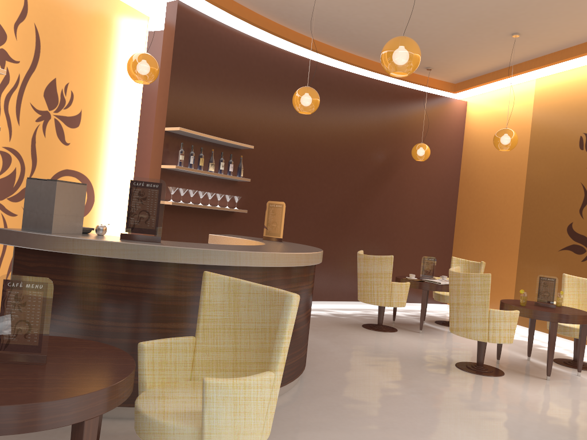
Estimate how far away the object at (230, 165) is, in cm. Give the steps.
Edges: (232, 155), (229, 175)
Physical size ~ 27.4 cm
Size in the image = sqrt((232 - 229)**2 + (175 - 155)**2) = 20 px
Focal length ~ 510 px
Distance from the camera = focal length * physical size / size in the image = 510 * 27.4 / 20 = 698.7 cm
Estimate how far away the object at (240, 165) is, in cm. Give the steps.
Edges: (241, 155), (240, 177)
Physical size ~ 29.7 cm
Size in the image = sqrt((241 - 240)**2 + (177 - 155)**2) = 22 px
Distance from the camera = focal length * physical size / size in the image = 510 * 29.7 / 22 = 688.5 cm
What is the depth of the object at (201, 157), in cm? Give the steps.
Edges: (202, 147), (200, 170)
Physical size ~ 28.2 cm
Size in the image = sqrt((202 - 200)**2 + (170 - 147)**2) = 23 px
Distance from the camera = focal length * physical size / size in the image = 510 * 28.2 / 23 = 625.3 cm
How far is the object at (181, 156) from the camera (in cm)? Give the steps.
Edges: (182, 143), (180, 166)
Physical size ~ 28.3 cm
Size in the image = sqrt((182 - 180)**2 + (166 - 143)**2) = 23 px
Distance from the camera = focal length * physical size / size in the image = 510 * 28.3 / 23 = 627.5 cm
